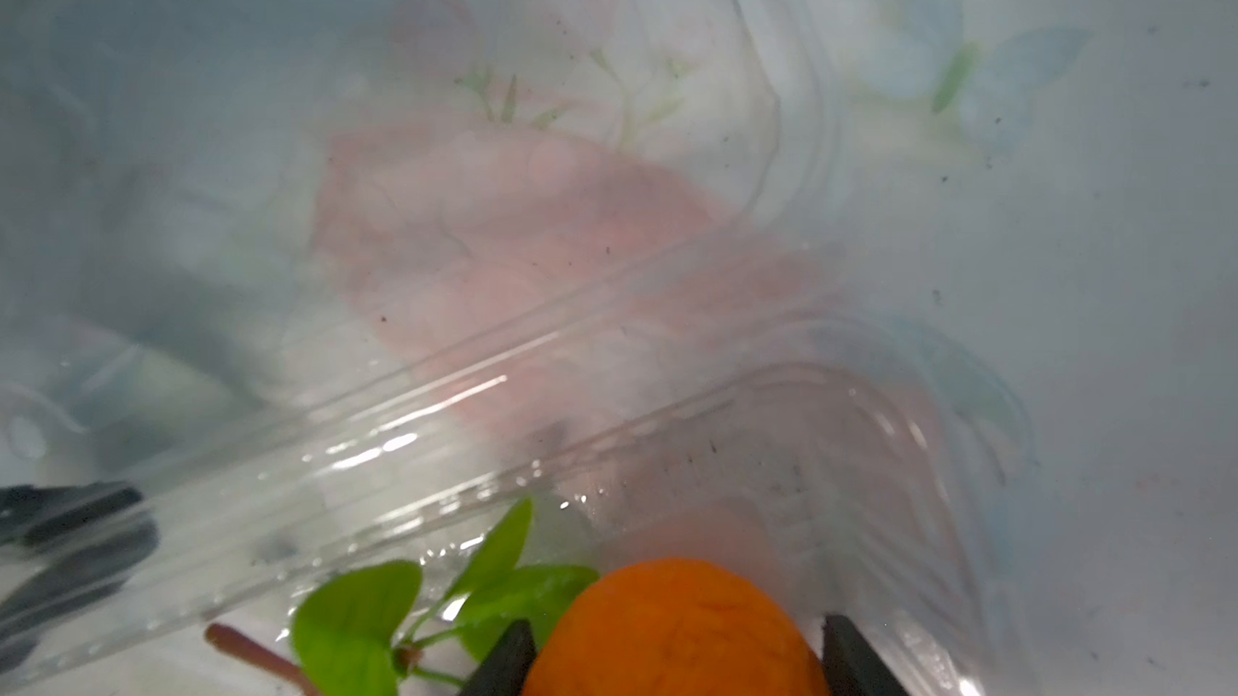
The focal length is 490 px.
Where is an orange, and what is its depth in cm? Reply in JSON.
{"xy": [677, 680], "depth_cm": 7.2}
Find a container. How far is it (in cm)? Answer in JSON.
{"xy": [407, 212], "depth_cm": 12.7}
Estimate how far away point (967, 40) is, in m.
0.11
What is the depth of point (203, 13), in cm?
13.6
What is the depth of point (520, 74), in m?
0.12
